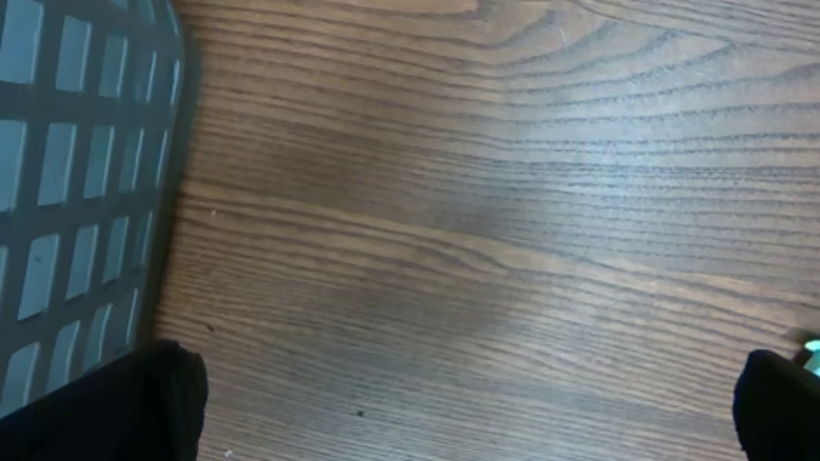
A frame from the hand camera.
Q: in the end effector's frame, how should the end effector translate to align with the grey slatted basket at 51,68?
left: 4.8 in and up: 1.1 in
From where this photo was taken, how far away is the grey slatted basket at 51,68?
6.5 in
